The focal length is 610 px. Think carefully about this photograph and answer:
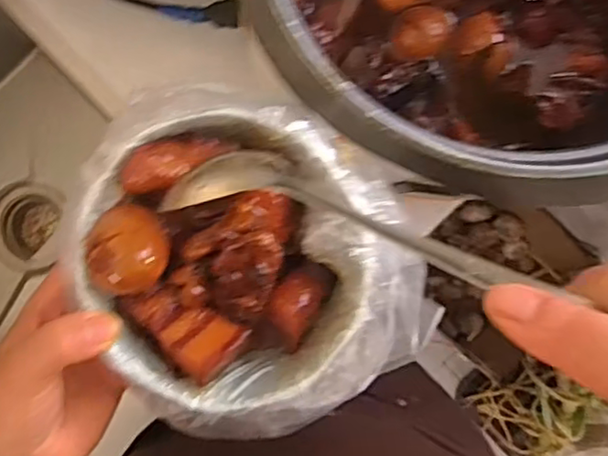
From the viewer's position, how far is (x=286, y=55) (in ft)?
1.027

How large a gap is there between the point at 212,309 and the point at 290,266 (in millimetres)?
44

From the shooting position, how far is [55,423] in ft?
1.000

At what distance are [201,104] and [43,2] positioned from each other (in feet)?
1.116

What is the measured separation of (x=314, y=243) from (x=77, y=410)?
0.159 m

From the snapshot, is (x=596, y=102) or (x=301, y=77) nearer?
(x=301, y=77)

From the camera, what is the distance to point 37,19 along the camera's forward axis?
20.45 inches

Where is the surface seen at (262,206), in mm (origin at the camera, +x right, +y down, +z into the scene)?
(-22, -11, 297)

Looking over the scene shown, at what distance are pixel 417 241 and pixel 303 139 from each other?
0.097 meters

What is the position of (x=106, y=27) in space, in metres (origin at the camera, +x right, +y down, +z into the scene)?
(-0.188, -0.191, 0.538)

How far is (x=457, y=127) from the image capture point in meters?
0.436

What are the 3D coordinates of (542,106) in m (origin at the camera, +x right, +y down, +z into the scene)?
(0.154, -0.084, 0.439)

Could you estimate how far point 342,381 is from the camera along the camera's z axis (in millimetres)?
304

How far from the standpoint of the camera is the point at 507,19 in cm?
43.1

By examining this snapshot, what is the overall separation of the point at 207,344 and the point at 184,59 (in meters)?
0.340

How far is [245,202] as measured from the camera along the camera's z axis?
0.294 metres

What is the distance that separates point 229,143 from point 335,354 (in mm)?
112

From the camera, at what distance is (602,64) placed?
17.35 inches

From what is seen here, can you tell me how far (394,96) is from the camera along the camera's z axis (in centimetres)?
43.8
